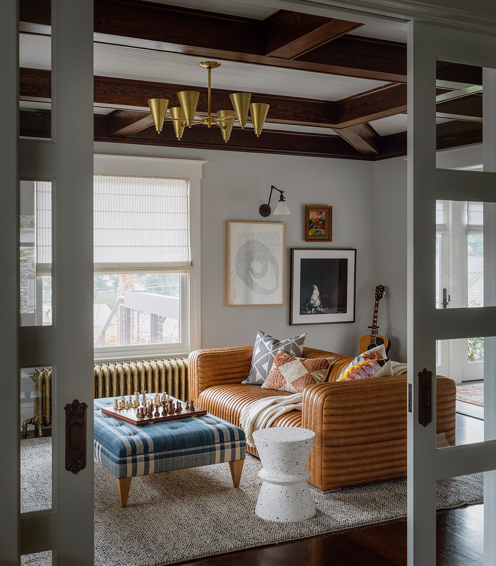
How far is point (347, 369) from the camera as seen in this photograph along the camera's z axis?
4.20m

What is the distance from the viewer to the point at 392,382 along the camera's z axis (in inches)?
152

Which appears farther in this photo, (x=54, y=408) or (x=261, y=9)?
(x=261, y=9)

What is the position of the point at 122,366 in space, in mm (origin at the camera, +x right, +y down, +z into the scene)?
(-1188, 791, 5398)

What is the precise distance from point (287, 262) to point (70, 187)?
495 centimetres

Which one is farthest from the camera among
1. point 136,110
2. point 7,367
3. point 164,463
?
point 136,110

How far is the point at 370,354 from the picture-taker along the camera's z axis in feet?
14.0

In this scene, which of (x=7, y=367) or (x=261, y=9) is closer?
(x=7, y=367)

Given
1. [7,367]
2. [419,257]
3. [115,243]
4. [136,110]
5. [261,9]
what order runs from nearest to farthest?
[7,367] < [419,257] < [261,9] < [136,110] < [115,243]

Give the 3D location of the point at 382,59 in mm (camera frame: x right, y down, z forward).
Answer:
(818, -1359, 3453)

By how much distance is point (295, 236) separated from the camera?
251 inches

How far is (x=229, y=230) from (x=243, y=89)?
5.53ft

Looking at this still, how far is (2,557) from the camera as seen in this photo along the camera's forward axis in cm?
135

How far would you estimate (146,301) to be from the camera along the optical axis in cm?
573

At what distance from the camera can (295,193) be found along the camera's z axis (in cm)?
633

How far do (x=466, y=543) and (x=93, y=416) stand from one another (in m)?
2.28

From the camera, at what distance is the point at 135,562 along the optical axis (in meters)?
2.80

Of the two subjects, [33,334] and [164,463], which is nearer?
[33,334]

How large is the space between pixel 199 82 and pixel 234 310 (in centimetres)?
251

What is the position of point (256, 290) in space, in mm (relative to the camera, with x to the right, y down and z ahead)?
(92, 77, 6141)

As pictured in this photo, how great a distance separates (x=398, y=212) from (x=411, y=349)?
486 cm

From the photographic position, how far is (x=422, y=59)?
6.15 feet

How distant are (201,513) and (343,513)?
0.85 metres
